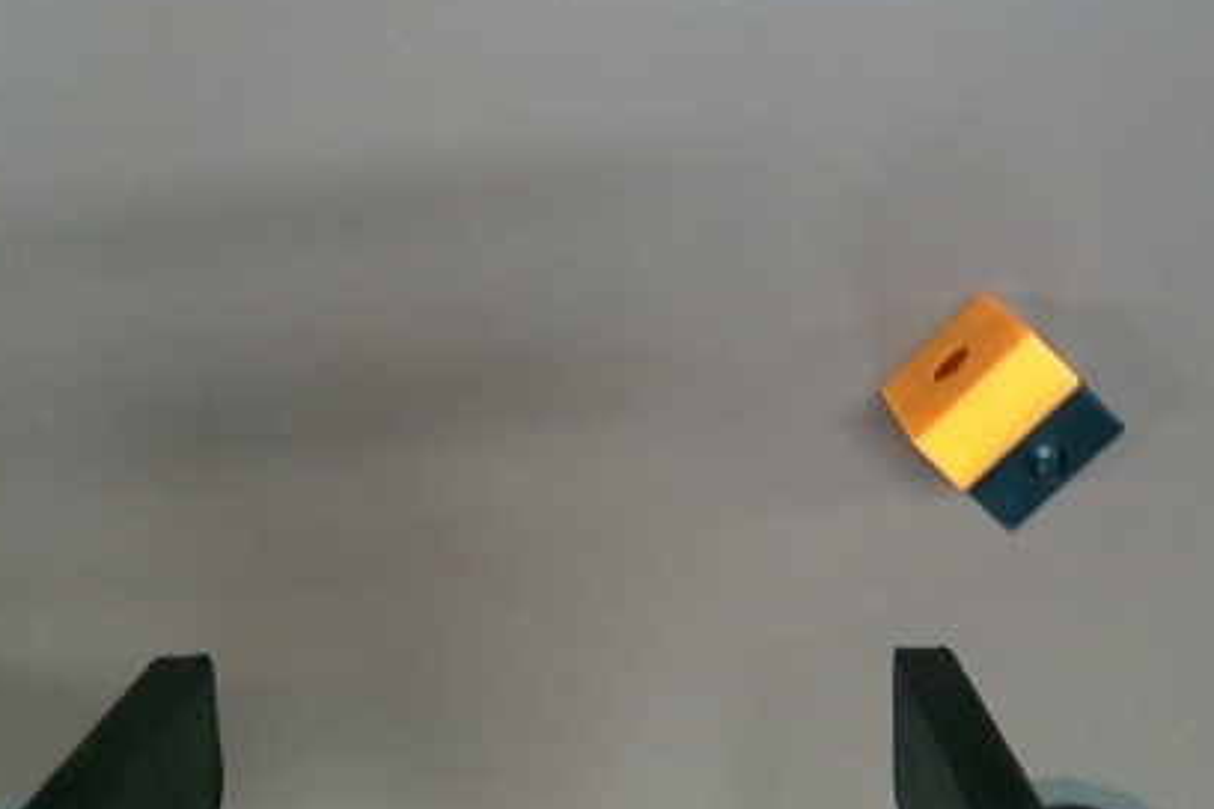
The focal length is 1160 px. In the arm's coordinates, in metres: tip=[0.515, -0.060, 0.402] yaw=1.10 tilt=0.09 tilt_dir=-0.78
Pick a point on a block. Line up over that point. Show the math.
Block: pixel (992, 405)
Spot straight below the gripper: (623, 204)
Gap right in the picture ~ 0.162 m
Gap up in the picture ~ -0.079 m
Picture right, in the arm's axes = (cos(yaw), sin(yaw)) = (cos(1.10), sin(1.10)) = (0.454, 0.891)
Picture up, in the arm's axes = (-sin(yaw), cos(yaw)) = (-0.891, 0.454)
Move = gap right * picture right + gap up * picture up = 0.162 * (0.454, 0.891) + (-0.079) * (-0.891, 0.454) = (0.144, 0.108) m
New position = tip + move = (0.515, -0.060) + (0.144, 0.108) = (0.659, 0.048) m
Length of the move = sqrt(0.144**2 + 0.108**2) = 0.180 m
Already lined up (within 0.02 m)? 0.180 >= 0.02, so no
